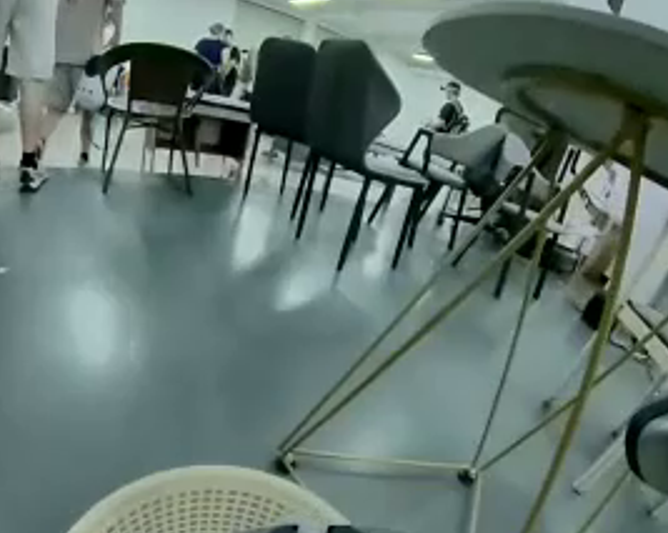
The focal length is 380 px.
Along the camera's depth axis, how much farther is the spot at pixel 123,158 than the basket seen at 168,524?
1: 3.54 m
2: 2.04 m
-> 2: 2.04 m
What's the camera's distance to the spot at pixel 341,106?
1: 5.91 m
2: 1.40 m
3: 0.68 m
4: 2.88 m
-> 2: 1.40 m
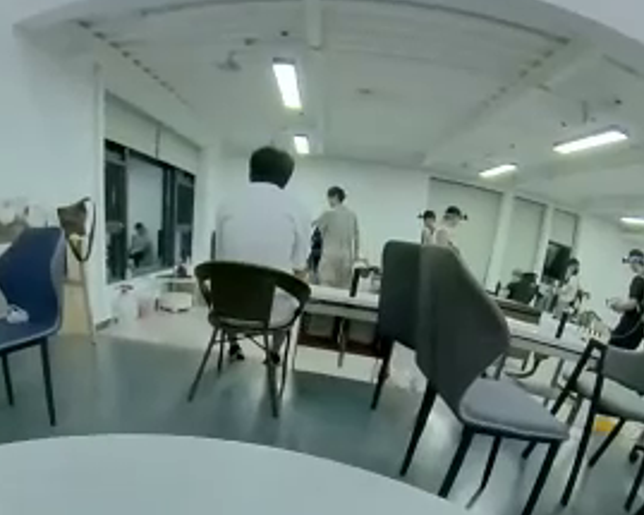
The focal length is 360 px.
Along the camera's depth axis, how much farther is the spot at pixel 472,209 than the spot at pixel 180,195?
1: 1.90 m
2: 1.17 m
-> 2: 1.17 m
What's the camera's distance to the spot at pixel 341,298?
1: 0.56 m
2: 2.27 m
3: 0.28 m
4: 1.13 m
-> 2: 2.27 m
